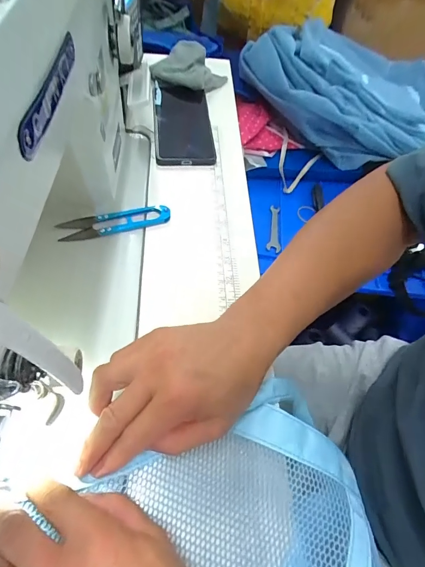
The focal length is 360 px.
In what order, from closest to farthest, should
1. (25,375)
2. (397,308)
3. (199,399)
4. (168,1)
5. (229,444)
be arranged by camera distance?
(25,375) → (199,399) → (229,444) → (397,308) → (168,1)

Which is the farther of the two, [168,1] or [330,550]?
[168,1]

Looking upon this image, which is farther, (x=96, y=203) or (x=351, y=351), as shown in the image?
(x=351, y=351)

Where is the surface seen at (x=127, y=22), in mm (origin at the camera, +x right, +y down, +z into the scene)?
(-81, -246, 336)

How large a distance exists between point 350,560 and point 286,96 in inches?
32.33

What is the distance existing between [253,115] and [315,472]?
0.82 m

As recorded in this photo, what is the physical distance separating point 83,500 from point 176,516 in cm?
6.8

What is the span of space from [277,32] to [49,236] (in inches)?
37.80

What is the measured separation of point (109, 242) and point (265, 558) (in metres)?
0.30

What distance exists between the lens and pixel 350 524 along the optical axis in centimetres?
25.0

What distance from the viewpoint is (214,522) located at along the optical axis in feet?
0.81

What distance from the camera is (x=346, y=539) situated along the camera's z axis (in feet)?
0.80

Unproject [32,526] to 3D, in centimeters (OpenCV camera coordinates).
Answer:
(-10.5, 14.1, 20.6)

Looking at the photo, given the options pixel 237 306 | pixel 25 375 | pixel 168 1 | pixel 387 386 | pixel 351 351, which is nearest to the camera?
pixel 25 375

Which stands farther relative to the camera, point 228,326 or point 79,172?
point 79,172

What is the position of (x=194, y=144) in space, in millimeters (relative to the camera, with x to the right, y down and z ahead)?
(-28, -219, 559)

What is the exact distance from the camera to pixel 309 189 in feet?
2.85

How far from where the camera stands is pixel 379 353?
0.48m

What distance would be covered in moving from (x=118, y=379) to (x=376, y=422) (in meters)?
0.29

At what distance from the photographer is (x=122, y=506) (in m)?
0.23

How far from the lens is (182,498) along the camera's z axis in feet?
0.83

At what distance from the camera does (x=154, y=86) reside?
53.1 centimetres

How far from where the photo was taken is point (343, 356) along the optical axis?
0.47m
